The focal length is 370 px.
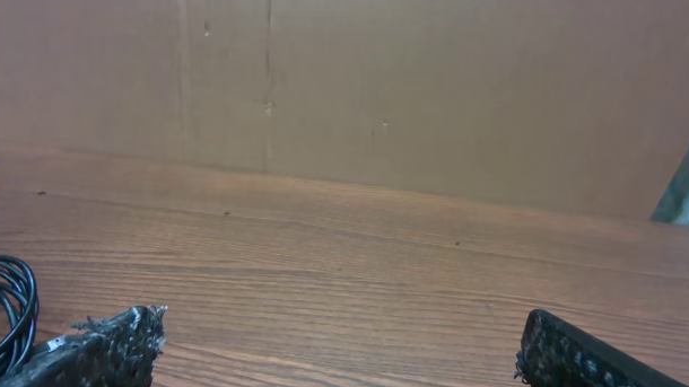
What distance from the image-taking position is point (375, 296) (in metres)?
0.382

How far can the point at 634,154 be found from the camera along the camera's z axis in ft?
1.890

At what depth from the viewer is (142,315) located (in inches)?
3.55

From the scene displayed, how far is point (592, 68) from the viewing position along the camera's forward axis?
53.2 cm

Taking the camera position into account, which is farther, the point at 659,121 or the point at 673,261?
the point at 659,121

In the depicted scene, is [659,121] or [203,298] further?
[659,121]

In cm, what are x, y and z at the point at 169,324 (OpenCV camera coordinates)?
(-15.4, 11.6, 32.4)

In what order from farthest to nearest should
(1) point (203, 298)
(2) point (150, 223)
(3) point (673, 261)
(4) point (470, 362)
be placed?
(3) point (673, 261)
(2) point (150, 223)
(1) point (203, 298)
(4) point (470, 362)

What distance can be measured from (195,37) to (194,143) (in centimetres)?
17.3

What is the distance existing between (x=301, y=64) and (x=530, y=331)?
21.42 inches

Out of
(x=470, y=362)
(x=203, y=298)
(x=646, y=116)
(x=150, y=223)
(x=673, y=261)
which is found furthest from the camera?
(x=646, y=116)

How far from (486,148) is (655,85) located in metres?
0.252

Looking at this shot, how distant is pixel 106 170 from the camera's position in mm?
595

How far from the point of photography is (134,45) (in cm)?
58.0

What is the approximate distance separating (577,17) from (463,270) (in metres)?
0.394

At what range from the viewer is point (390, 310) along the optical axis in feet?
1.196

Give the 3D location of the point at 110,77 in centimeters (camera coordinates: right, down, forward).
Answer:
(-38.8, -19.3, 60.3)

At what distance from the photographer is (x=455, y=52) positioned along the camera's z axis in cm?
54.2

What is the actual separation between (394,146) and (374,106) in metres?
0.073

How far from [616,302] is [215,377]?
1.388ft

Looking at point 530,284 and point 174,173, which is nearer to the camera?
point 530,284

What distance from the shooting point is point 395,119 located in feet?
1.932

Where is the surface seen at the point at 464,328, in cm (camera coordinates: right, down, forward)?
(11.6, 13.0, 35.1)
